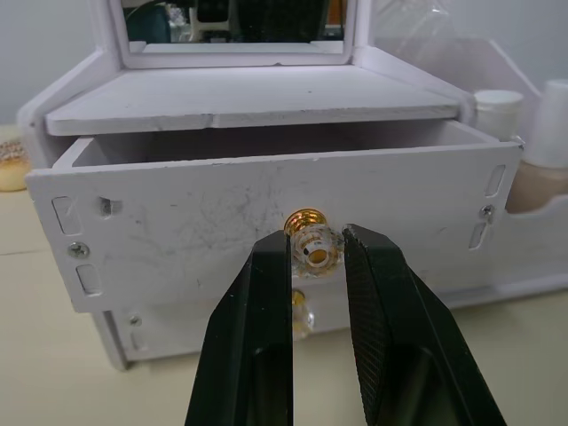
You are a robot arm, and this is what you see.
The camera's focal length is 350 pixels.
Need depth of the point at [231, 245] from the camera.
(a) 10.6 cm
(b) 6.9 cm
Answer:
a
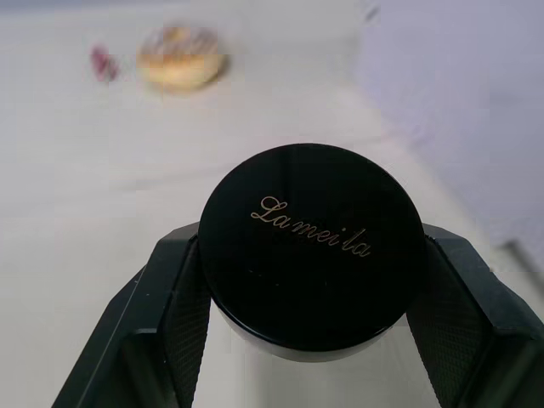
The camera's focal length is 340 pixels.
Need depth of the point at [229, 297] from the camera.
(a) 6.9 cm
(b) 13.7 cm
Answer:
a
